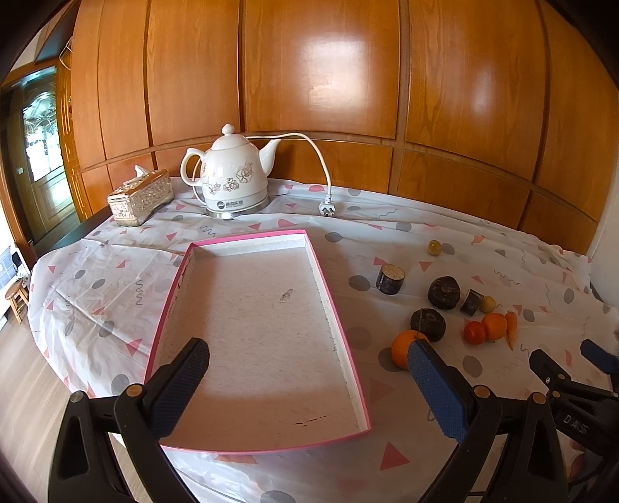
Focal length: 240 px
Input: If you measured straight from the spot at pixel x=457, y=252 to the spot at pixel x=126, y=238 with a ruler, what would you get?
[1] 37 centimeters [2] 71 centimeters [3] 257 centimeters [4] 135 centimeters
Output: [2] 71 centimeters
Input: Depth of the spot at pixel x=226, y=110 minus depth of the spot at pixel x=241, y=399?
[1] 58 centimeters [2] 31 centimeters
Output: [2] 31 centimeters
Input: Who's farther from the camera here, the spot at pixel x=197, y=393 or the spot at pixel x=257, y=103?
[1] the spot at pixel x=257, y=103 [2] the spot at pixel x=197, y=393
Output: [1] the spot at pixel x=257, y=103
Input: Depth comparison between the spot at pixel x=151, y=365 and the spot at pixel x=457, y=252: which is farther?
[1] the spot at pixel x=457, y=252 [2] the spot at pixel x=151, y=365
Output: [1] the spot at pixel x=457, y=252
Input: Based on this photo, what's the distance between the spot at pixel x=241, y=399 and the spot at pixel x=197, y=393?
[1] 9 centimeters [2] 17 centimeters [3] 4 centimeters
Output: [3] 4 centimeters
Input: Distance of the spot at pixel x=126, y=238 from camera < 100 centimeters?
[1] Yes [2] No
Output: [1] Yes
